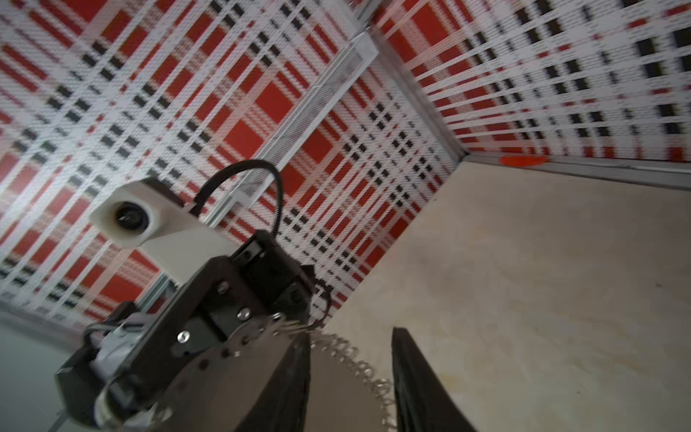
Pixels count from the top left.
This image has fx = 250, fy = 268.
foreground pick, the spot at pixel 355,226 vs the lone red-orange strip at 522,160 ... lone red-orange strip at 522,160
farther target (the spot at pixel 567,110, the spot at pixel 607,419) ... spot at pixel 567,110
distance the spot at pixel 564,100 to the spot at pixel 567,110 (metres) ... 0.022
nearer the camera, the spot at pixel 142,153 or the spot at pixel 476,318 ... spot at pixel 476,318
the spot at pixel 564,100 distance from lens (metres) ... 0.424
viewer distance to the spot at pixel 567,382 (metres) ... 0.296
